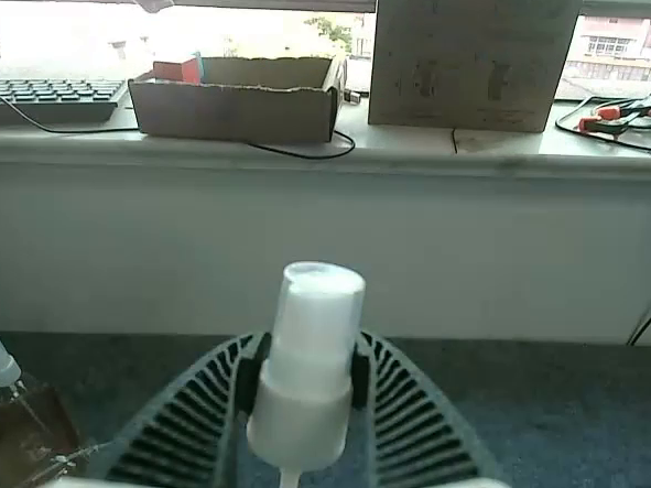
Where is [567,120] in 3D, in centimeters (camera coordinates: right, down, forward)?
(26.2, -13.3, 53.8)

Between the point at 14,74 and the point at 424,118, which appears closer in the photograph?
the point at 424,118

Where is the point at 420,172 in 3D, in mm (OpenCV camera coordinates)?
(90, -68, 474)

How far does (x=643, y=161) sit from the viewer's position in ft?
1.52

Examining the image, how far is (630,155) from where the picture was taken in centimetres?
46.5

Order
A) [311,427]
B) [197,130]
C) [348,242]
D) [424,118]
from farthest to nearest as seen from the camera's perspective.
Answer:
[348,242]
[424,118]
[197,130]
[311,427]

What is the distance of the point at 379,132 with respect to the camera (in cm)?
49.6

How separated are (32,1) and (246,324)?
687 mm

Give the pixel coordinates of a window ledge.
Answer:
(318, 147)

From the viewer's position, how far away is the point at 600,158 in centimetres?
46.4

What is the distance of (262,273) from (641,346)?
0.48m

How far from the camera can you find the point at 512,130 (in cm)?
51.0

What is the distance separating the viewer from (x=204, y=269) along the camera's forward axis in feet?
1.87

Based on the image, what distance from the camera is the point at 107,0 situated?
2.706ft

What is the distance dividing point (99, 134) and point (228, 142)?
120 mm

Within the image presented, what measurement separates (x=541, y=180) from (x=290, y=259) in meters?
0.28

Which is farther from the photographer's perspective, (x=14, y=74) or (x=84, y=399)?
(x=14, y=74)

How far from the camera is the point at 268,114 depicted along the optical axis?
1.419 ft
